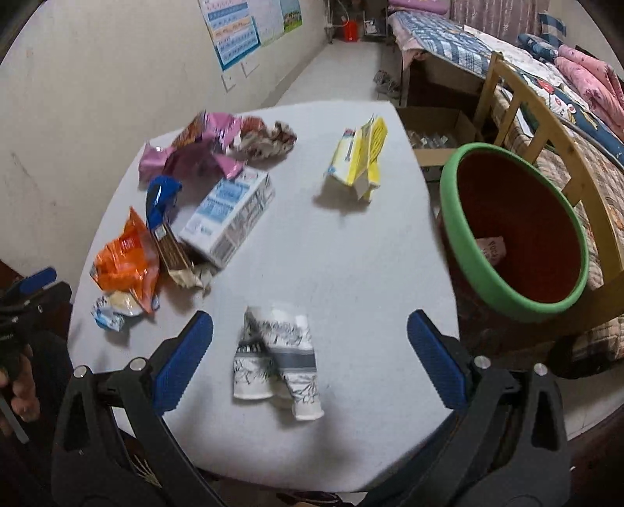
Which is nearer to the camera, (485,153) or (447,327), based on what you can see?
(447,327)

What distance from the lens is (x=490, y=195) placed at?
304 mm

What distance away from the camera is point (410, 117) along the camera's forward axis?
0.693 meters

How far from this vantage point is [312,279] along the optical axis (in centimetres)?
22.7

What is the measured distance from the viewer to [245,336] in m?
0.192

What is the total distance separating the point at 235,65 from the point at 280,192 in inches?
37.85

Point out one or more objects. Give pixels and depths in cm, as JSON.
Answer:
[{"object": "crushed grey-patterned paper cup", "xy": [279, 360], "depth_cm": 14.8}, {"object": "cardboard box", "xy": [433, 129], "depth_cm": 72.7}, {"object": "wrapper", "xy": [491, 249], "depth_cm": 34.1}]

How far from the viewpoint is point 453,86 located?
60.2cm

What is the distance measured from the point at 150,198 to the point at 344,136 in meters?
0.257

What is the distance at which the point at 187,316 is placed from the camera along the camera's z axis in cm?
22.2

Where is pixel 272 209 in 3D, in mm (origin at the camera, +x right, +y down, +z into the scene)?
(-45, -42, 275)

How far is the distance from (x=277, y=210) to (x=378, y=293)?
0.476 feet

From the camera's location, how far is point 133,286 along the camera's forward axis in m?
0.210

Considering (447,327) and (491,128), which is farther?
(491,128)

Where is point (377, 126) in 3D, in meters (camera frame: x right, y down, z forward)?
(0.082, -0.147, 0.262)

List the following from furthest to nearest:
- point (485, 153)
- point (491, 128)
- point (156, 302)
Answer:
point (491, 128)
point (485, 153)
point (156, 302)

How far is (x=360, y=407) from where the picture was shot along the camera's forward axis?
16.4 centimetres

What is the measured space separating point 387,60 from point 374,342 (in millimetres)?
2188
